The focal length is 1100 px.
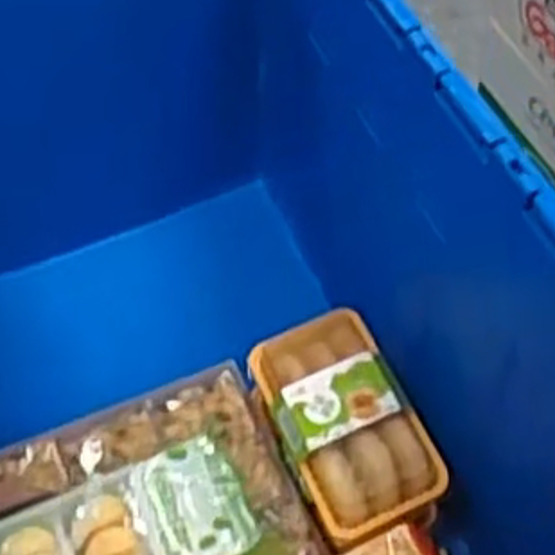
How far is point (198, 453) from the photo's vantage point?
739mm

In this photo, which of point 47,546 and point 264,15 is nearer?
point 47,546

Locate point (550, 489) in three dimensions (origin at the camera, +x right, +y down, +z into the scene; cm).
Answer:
(19.2, 14.7, 78.2)

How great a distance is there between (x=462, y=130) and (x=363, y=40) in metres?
0.13

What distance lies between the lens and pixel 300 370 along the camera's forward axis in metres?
0.82

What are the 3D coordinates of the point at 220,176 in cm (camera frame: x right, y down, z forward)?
(-5.5, -9.7, 105.1)

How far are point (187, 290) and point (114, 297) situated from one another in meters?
0.07

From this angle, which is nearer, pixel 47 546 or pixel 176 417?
pixel 47 546

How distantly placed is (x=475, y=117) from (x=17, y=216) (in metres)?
0.53

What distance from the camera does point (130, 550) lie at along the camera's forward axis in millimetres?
693

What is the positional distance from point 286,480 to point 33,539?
196 mm

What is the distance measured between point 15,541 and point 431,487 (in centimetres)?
28.0

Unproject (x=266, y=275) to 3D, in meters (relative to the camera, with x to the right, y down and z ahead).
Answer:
(-0.010, -0.002, 1.063)

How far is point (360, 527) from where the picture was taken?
781mm

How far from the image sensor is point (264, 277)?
3.490 ft

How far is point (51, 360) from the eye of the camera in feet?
3.53

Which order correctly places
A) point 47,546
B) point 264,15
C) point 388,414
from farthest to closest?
1. point 264,15
2. point 388,414
3. point 47,546

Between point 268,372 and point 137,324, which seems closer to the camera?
point 268,372

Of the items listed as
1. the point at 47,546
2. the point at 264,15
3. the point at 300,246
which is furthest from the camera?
the point at 300,246

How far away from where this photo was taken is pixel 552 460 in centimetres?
77.2

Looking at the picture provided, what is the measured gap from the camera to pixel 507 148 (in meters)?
0.62

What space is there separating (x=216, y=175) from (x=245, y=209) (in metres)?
0.04

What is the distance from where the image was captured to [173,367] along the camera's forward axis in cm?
109.1
